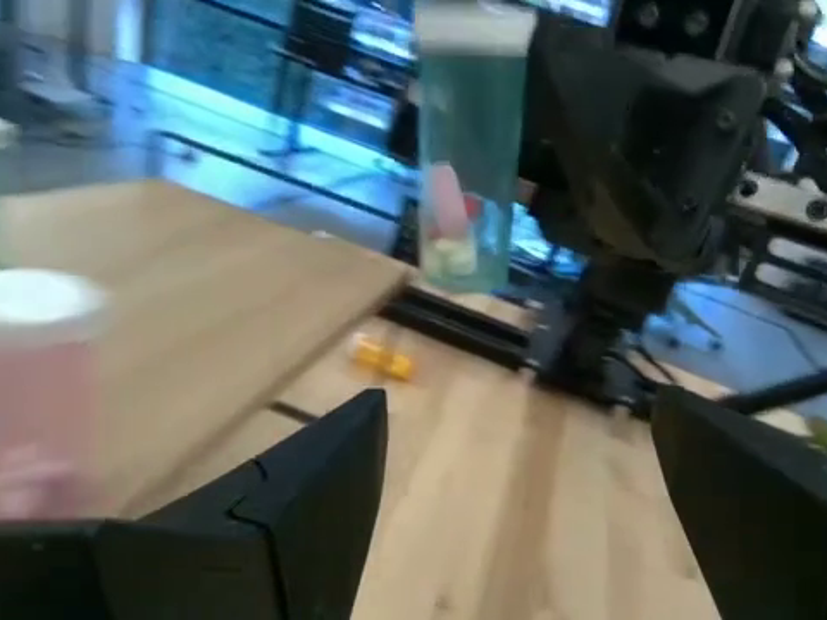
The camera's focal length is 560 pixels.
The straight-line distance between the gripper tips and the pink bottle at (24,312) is 11 cm.
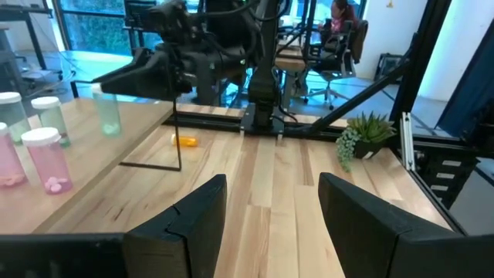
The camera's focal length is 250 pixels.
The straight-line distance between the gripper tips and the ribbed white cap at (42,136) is 24 cm.
